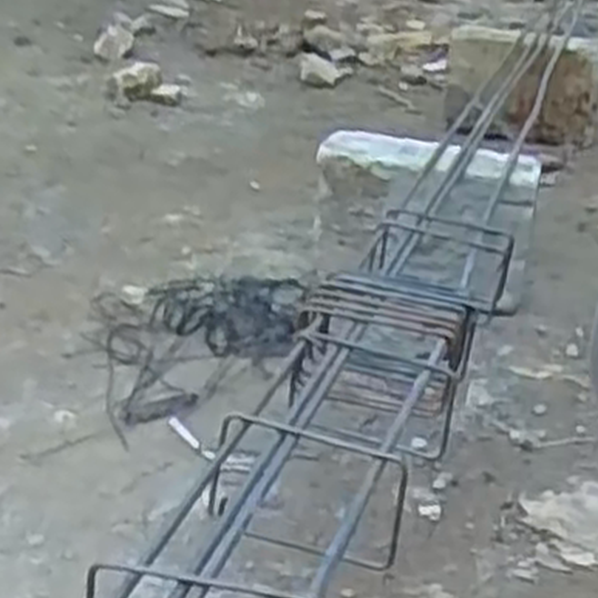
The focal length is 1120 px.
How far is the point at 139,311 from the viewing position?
4.761 feet

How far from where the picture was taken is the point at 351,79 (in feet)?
8.455

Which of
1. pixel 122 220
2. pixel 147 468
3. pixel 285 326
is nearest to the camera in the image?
pixel 147 468

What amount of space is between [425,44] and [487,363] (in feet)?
5.628

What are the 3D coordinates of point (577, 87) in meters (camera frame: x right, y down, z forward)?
(0.554, -0.422, 2.200)

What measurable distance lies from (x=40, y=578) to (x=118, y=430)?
0.853ft

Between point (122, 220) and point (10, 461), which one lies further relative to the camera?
point (122, 220)

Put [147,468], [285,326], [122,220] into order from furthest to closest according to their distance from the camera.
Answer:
[122,220], [285,326], [147,468]

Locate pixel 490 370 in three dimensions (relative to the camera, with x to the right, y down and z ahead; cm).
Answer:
(23.1, 8.5, 133.1)

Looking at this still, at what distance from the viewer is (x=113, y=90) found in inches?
93.81

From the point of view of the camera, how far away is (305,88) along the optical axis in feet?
8.232

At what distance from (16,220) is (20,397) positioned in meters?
0.571

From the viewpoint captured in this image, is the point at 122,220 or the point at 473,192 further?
the point at 122,220

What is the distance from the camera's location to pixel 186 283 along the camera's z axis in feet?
5.018

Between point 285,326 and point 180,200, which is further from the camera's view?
point 180,200

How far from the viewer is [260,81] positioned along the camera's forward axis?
2566mm

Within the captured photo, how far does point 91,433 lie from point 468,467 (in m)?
0.398

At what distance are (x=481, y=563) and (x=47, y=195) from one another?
1.110 meters

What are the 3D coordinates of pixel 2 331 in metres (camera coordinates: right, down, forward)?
(-0.360, 0.041, 1.425)

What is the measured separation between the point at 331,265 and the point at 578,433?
47.2 cm

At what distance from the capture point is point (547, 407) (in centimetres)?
124.5

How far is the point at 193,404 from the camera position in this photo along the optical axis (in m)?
1.263

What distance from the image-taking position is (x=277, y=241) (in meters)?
1.698
